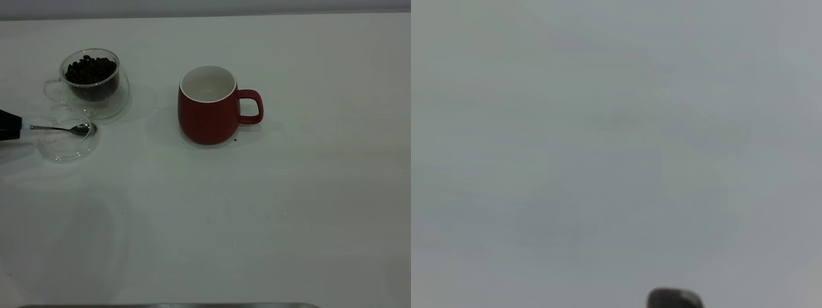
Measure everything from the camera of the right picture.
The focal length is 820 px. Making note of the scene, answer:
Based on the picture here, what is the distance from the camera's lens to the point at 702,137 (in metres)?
0.530

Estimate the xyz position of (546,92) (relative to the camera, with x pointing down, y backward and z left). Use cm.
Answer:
(-3.9, -52.6, 4.5)

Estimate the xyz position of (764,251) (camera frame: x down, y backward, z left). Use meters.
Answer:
(0.057, -0.500, -0.086)

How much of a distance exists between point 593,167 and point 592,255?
5.7 centimetres

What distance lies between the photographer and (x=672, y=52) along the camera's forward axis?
0.558 meters

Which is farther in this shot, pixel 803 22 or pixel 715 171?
pixel 803 22

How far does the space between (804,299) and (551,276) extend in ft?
0.479

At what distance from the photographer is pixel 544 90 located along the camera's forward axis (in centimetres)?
52.6

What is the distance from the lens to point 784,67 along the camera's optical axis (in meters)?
0.568

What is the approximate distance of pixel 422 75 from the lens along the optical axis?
0.516 m

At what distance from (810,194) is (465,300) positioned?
0.221m

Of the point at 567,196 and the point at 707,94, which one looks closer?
the point at 567,196

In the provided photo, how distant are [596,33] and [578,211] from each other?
13.2cm

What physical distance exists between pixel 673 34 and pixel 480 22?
0.131 metres

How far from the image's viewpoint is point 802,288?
494 millimetres

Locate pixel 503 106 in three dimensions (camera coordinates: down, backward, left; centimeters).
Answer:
(-3.0, -51.6, 7.1)

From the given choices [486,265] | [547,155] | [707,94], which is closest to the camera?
[486,265]

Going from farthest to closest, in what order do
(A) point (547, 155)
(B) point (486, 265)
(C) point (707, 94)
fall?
1. (C) point (707, 94)
2. (A) point (547, 155)
3. (B) point (486, 265)

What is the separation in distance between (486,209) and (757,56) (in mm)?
217

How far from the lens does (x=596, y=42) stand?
0.551 m

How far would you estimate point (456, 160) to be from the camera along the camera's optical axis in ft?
1.614

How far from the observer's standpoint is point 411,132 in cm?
49.5

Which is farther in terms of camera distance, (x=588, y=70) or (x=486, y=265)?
(x=588, y=70)
